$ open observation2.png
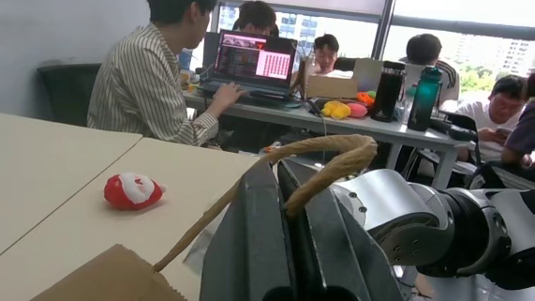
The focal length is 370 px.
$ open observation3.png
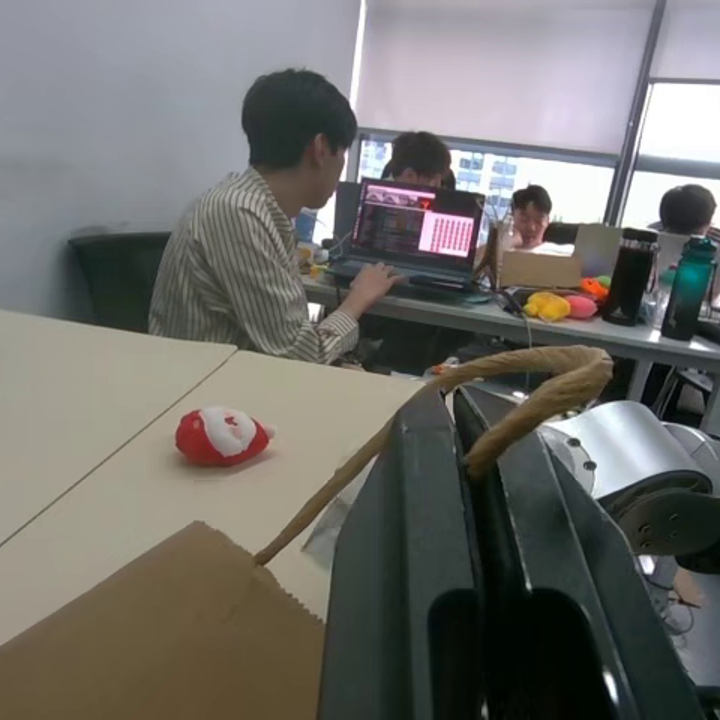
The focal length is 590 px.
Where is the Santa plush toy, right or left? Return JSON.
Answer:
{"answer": "left"}
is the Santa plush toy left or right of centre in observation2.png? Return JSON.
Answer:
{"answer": "left"}
